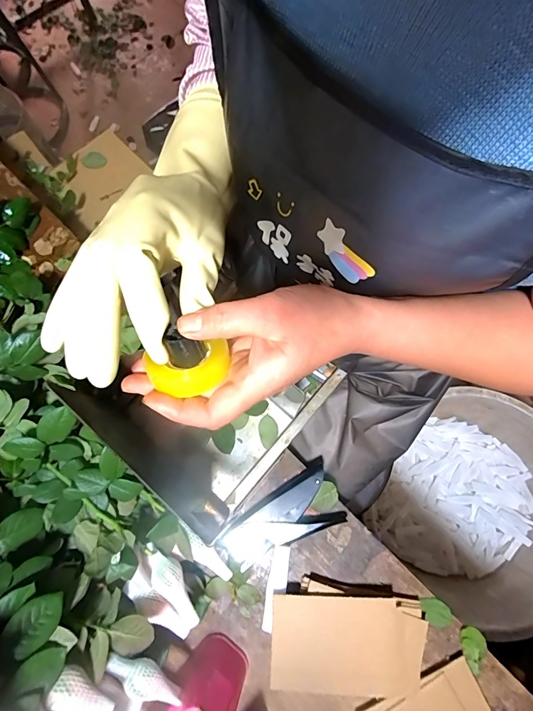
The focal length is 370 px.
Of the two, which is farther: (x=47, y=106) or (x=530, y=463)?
(x=47, y=106)

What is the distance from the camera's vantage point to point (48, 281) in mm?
554

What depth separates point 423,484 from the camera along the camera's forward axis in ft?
3.495

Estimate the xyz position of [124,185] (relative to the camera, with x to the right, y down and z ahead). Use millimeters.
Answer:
(-284, -339, 736)

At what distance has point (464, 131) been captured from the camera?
6.85 inches

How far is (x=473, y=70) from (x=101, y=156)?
0.779 metres

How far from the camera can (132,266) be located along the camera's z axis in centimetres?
23.2

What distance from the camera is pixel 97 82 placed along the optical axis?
173.8 centimetres

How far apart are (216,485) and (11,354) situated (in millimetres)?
284

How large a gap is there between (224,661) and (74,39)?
8.181 feet

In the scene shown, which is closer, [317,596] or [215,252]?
[215,252]

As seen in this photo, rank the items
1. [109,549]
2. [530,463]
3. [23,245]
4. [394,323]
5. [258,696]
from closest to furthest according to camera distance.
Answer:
[394,323] < [109,549] < [258,696] < [23,245] < [530,463]

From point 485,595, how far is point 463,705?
0.645 m

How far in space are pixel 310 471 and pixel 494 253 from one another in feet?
1.125

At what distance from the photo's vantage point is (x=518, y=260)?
20.9 cm

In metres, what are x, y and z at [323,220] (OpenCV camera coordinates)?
(0.038, -0.090, 0.247)

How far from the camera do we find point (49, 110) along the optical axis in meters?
1.655

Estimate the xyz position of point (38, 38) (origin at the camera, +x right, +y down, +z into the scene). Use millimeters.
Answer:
(-1119, -1556, 1806)

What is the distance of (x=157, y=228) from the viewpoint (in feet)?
0.772

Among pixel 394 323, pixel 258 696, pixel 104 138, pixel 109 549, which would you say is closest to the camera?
pixel 394 323

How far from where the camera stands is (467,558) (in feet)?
3.307

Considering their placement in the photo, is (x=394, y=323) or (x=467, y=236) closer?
(x=467, y=236)

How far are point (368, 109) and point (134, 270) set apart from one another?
0.524 ft
